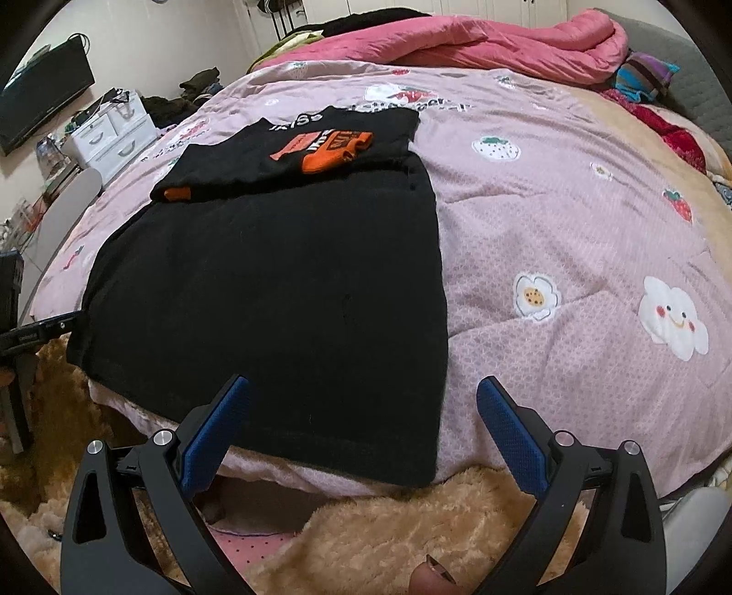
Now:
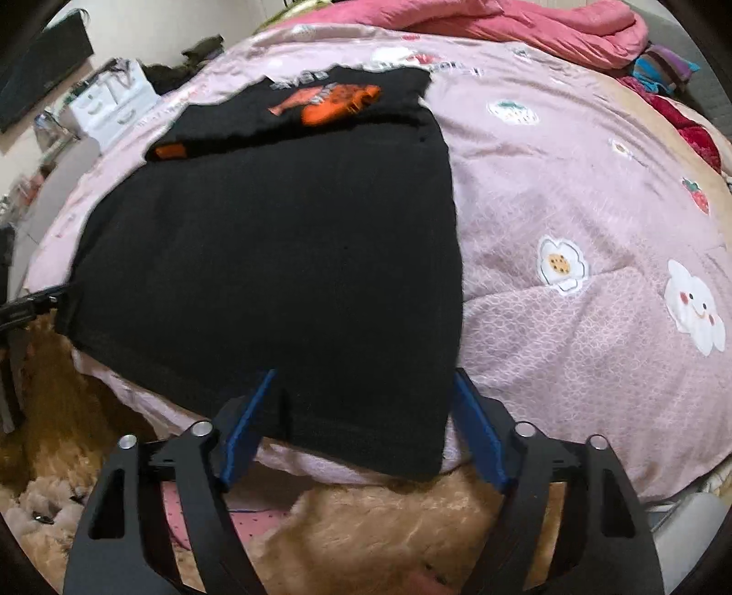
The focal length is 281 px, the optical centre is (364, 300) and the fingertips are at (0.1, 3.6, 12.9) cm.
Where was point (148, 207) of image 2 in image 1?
[157, 247]
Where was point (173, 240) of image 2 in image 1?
[186, 282]
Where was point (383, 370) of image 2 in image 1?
[382, 395]
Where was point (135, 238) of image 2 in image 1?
[147, 277]
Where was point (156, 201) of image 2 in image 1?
[164, 241]
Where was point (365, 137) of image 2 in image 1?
[359, 186]
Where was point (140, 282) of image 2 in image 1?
[154, 318]
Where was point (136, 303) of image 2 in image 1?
[151, 338]
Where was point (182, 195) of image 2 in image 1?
[189, 237]
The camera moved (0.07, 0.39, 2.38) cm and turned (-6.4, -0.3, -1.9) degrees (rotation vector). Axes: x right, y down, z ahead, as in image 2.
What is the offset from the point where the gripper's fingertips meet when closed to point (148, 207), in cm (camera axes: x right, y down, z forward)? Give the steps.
Match in image 1: (157, 247)
Lens distortion: too large to triangulate
Depth by eye ≈ 20.5 cm
Right of the camera ≈ -21.3 cm
Down from the camera ≈ -9.2 cm
Offset = (right, down, depth) − fingertips = (-21.3, -9.2, 20.5) − (0.1, 3.6, 12.9) = (-21.4, -12.8, 7.6) cm
Would closing now pinch that exact spot? no
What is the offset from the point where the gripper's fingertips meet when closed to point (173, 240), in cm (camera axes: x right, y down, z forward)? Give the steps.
Match in image 1: (186, 282)
Lens distortion: too large to triangulate
Depth by eye ≈ 17.4 cm
Right of the camera ≈ -14.4 cm
Down from the camera ≈ -4.5 cm
Offset = (right, down, depth) − fingertips = (-14.4, -4.5, 17.4) − (0.1, 3.6, 12.9) = (-14.5, -8.1, 4.5) cm
Would closing now pinch that exact spot? no
